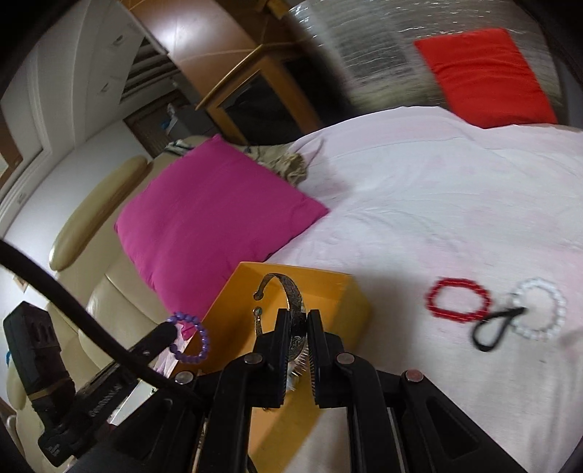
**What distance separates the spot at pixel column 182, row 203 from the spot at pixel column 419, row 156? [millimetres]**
470 mm.

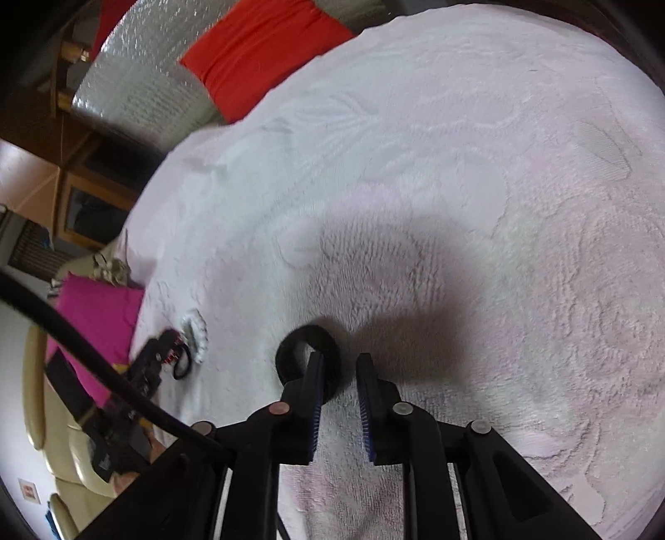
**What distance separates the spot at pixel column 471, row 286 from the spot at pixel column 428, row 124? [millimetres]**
119 mm.

